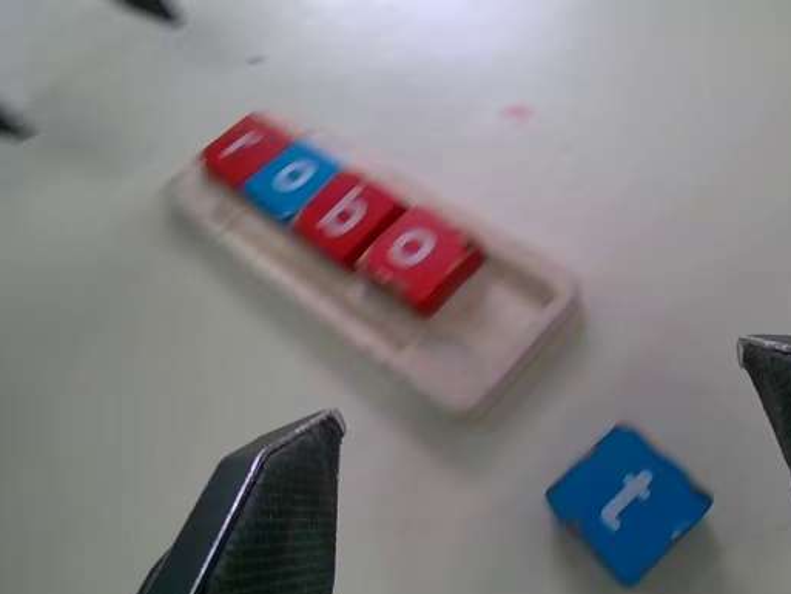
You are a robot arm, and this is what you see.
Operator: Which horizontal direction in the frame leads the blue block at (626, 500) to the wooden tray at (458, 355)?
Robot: left
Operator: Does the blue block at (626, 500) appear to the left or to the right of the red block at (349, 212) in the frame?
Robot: right
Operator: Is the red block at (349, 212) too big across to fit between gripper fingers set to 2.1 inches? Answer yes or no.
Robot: no
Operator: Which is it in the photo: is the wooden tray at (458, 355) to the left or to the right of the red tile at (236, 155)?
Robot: right
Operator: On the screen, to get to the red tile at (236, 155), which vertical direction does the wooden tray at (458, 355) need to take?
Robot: up
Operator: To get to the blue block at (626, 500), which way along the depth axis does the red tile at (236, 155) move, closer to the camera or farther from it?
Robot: closer
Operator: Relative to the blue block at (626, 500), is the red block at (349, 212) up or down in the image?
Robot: up
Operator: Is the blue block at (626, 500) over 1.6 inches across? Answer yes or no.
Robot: no
